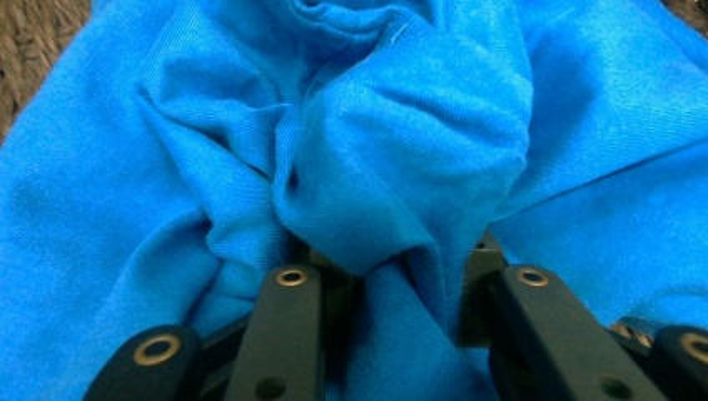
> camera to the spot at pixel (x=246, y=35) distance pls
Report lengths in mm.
~94 millimeters.
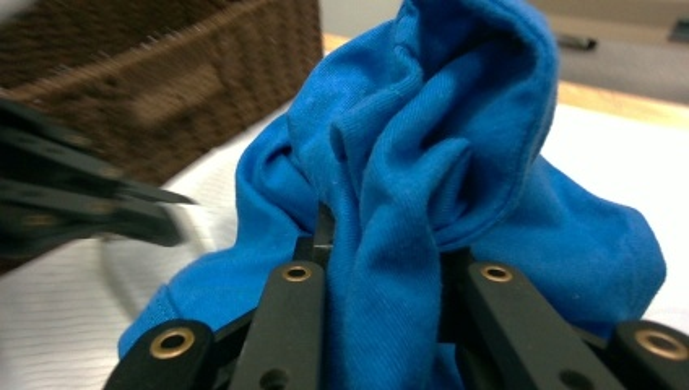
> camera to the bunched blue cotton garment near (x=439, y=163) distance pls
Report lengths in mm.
~76 millimeters.
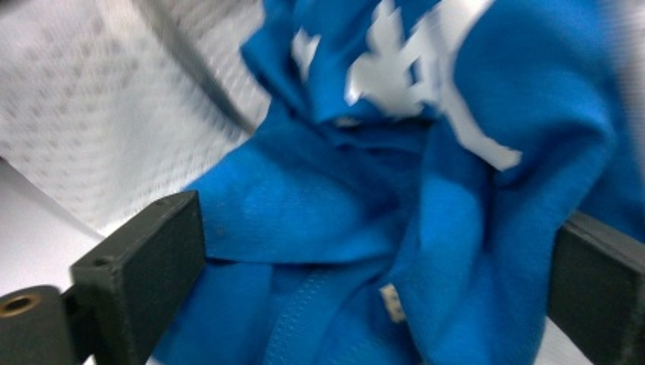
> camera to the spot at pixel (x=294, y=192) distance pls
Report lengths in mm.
~104 millimeters.
